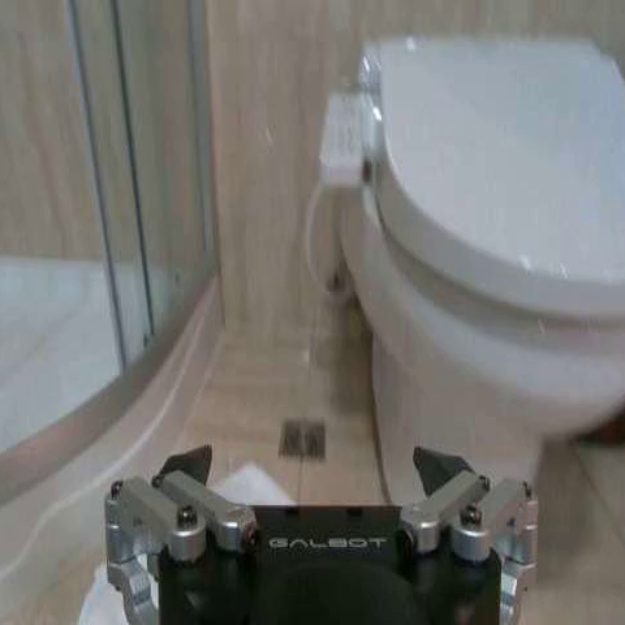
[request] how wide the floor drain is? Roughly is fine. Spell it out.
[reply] four inches
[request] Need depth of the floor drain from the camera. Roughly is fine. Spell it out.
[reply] thirty-six inches
